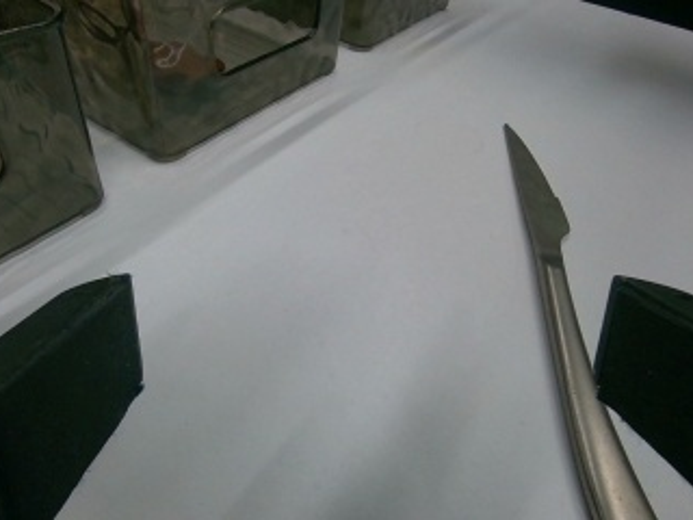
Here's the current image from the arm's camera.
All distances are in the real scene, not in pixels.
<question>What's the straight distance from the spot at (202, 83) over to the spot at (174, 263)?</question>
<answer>3.5 in.</answer>
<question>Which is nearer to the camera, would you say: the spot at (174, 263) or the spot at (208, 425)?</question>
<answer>The spot at (208, 425).</answer>
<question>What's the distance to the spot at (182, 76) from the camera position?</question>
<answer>8.0 in.</answer>
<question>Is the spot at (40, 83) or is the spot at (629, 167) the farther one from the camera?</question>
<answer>The spot at (629, 167).</answer>
